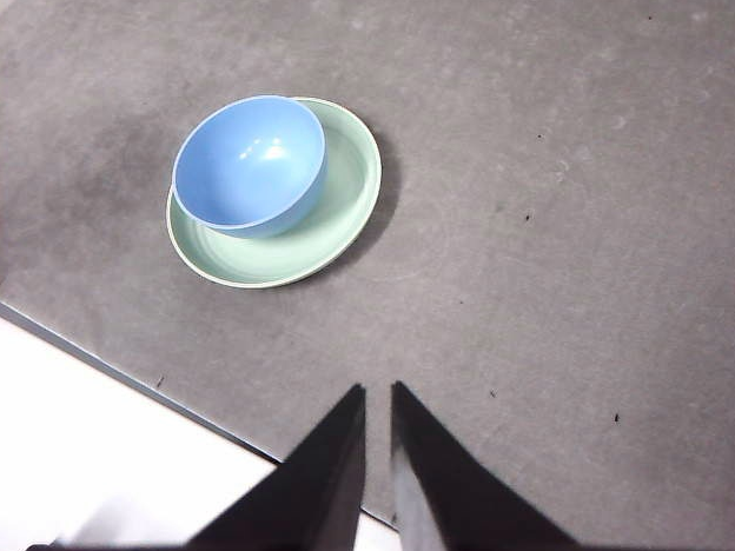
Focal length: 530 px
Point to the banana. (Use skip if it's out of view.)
skip
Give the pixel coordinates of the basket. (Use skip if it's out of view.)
skip
